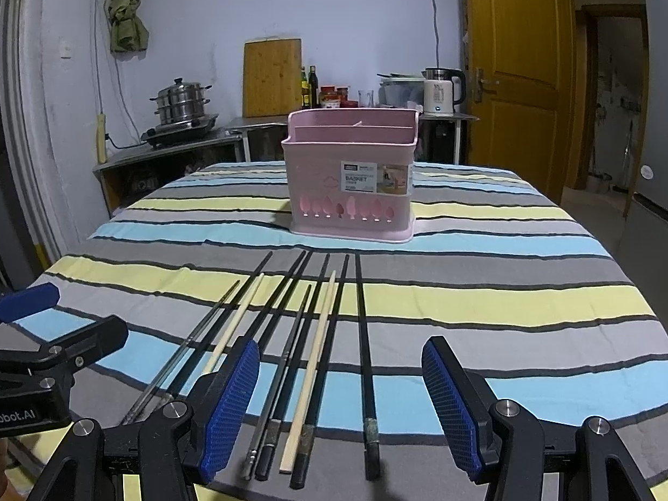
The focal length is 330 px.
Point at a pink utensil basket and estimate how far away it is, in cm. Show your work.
Location: (350, 159)
Endpoints: (286, 171), (411, 176)
Apparent size = √((411 - 286)² + (176 - 171)²) = 125 px
Real size ≈ 13.6 cm
Distance from the camera = focal length · real size / apparent size = 330 · 13.6 / 125 = 35.9 cm
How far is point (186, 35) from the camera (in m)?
1.374
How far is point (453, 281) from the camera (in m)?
0.291
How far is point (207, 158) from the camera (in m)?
1.377
